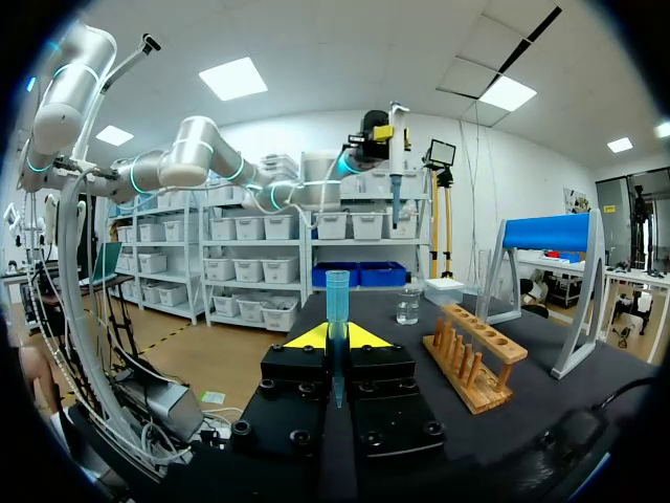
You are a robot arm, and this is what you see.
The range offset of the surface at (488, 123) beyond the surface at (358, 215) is 0.42 m.
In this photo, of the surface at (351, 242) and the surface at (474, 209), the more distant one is the surface at (474, 209).
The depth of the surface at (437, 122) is 2.43 m.
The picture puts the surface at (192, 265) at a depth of 2.50 m.
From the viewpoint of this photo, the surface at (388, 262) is 2.44 m away.
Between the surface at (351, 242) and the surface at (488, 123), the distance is 2.73 m.
